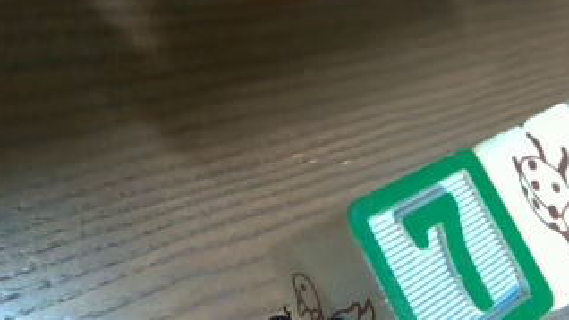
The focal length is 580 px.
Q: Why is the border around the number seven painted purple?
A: The border around the seven is actually green, not purple.
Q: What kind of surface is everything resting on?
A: A brown wood-grained surface
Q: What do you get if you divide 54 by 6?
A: Nine
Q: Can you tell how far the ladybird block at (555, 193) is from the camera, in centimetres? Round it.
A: 11 centimeters.
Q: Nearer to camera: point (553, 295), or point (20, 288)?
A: Point (553, 295).
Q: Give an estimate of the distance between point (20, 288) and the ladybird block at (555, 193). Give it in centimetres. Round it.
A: 11 centimeters.
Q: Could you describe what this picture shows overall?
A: It's a close view of a brown, wood-grained surface, mostly empty on the left. Toward the lower right there is a toy block face with a green-bordered number, next to a pale face with a spotted insect drawn on it. Part of another insect-like drawing shows at the bottom edge.
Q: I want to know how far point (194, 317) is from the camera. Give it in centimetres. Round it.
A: 15 centimeters.
